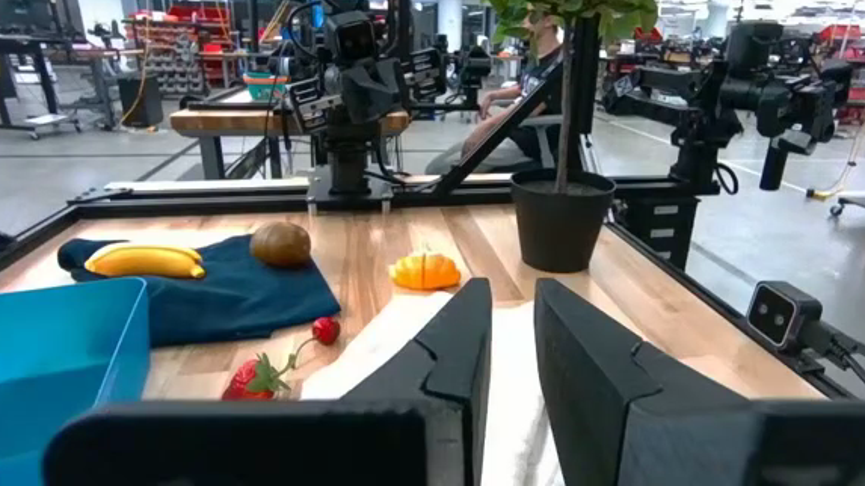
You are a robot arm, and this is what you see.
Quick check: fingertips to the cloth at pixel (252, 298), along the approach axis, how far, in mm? 308
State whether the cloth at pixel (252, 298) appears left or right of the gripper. left
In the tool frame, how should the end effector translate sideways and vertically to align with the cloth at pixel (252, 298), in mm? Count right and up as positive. [-221, -171]
